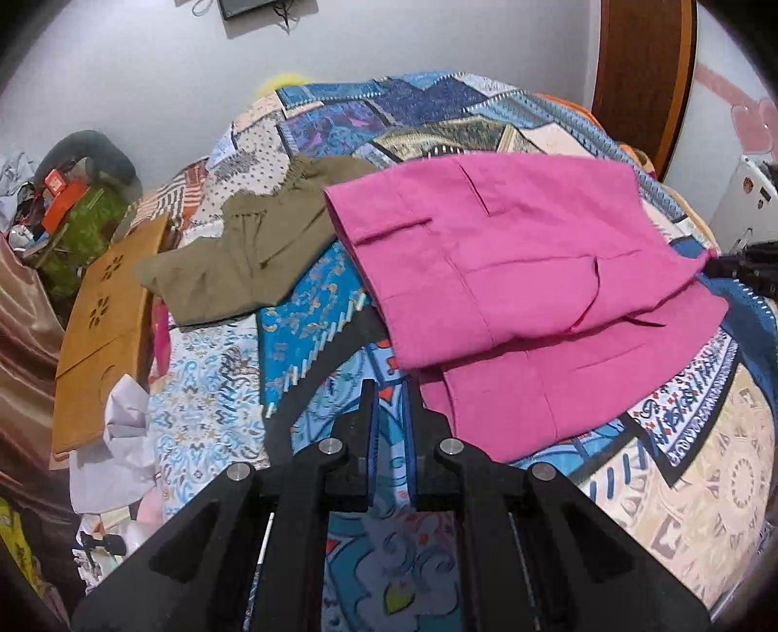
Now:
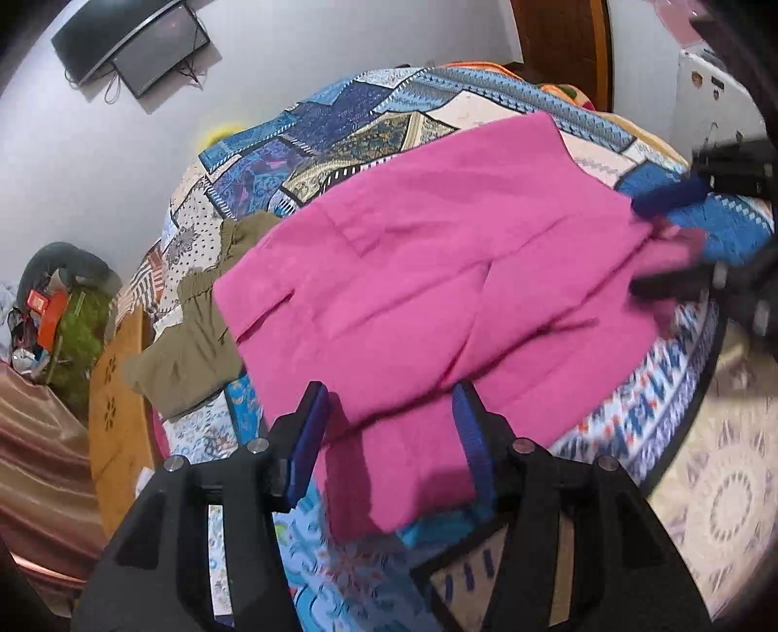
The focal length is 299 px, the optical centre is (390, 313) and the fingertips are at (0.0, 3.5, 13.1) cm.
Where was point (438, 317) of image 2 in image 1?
[571, 283]
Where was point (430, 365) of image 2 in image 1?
[567, 312]
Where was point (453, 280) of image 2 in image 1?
[574, 263]
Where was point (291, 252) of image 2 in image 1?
[420, 188]
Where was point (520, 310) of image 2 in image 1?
[625, 296]
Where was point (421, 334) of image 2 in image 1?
[558, 288]
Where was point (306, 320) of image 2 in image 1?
[447, 245]
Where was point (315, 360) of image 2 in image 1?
[453, 282]
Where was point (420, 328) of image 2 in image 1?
[559, 286]
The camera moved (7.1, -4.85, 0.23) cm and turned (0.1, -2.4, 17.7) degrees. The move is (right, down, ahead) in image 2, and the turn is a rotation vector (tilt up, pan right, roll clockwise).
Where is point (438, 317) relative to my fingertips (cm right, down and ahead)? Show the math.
Same point in image 1: (571, 283)
Lens distortion: too large to triangulate
Depth by eye ≈ 13.3 cm
Right of the camera = (x − centre x) × depth ÷ focal length = (438 − 390) × 13.3 ÷ 299 = 2.1 cm
Down from the camera = (y − centre y) × depth ÷ focal length = (317 − 313) × 13.3 ÷ 299 = 0.2 cm
Offset = (right, down, depth) − fingertips = (2.1, 0.2, 13.3) − (0.0, 3.5, 13.1) = (2.1, -3.3, 0.2) cm
Would closing now pinch that exact spot? no
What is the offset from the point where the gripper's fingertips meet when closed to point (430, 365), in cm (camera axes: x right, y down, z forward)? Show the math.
Same point in image 1: (567, 312)
Lens distortion: too large to triangulate
Depth by eye ≈ 12.1 cm
Right of the camera = (x − centre x) × depth ÷ focal length = (430 − 390) × 12.1 ÷ 299 = 1.6 cm
Down from the camera = (y − centre y) × depth ÷ focal length = (365 − 313) × 12.1 ÷ 299 = 2.1 cm
Offset = (right, down, depth) − fingertips = (1.6, 2.1, 12.1) − (0.0, 3.5, 13.1) = (1.6, -1.4, -1.0) cm
Would closing now pinch that exact spot? maybe
